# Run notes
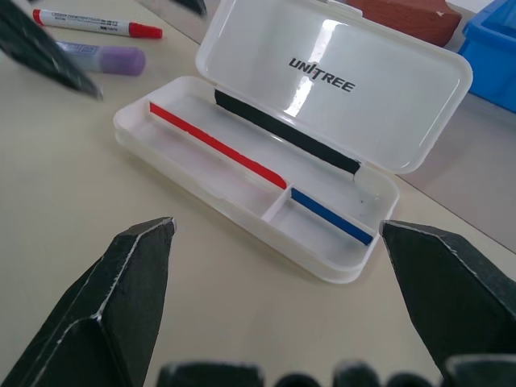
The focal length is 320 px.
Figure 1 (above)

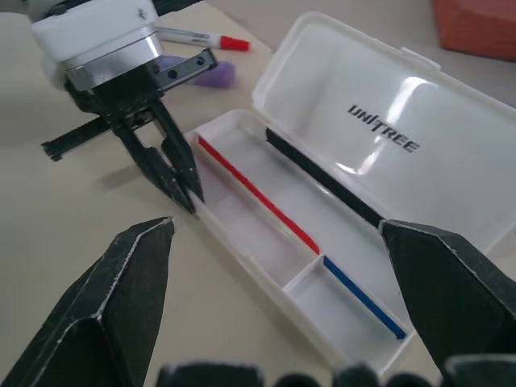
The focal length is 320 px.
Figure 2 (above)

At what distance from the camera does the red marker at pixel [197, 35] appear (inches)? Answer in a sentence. The z-distance from the camera to the red marker at pixel [197, 35] is 13.7 inches.
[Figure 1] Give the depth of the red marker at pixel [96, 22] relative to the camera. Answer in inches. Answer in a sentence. From the lens, the red marker at pixel [96, 22] is about 12.8 inches away.
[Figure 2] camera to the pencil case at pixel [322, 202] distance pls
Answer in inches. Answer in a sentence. From where the picture was taken, the pencil case at pixel [322, 202] is about 9.0 inches away.
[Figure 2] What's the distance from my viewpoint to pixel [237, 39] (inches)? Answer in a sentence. Along the camera's viewing axis, pixel [237, 39] is 13.7 inches out.
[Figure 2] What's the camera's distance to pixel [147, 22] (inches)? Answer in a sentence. The range from the camera to pixel [147, 22] is 5.8 inches.
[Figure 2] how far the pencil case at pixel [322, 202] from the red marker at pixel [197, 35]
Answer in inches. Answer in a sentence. Taking depth into account, the pencil case at pixel [322, 202] and the red marker at pixel [197, 35] are 9.6 inches apart.
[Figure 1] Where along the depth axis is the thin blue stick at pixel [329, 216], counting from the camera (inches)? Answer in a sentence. Along the camera's viewing axis, the thin blue stick at pixel [329, 216] is 8.2 inches out.
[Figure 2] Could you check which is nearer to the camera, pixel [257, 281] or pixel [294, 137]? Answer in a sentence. For pixel [257, 281] versus pixel [294, 137], closer to the camera is pixel [257, 281].
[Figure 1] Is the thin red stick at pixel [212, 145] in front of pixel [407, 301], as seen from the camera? no
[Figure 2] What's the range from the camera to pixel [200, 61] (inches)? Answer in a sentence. The depth at pixel [200, 61] is 8.0 inches.
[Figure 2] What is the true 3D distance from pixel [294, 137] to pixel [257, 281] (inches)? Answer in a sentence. The distance of pixel [294, 137] from pixel [257, 281] is about 4.5 inches.
